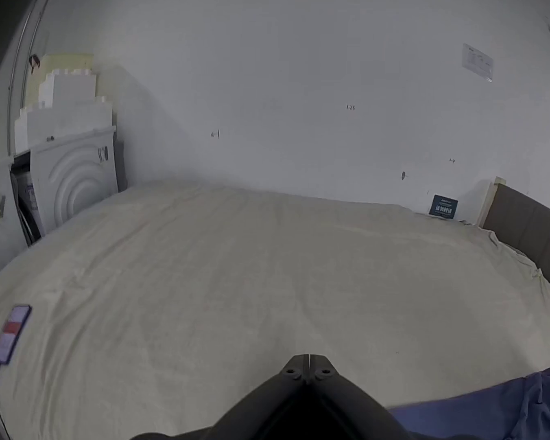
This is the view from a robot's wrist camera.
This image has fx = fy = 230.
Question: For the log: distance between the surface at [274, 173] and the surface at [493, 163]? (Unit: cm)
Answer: about 129.1 cm

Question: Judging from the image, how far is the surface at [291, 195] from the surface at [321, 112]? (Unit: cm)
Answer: about 43.3 cm

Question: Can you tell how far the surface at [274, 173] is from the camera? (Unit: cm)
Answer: about 116.9 cm

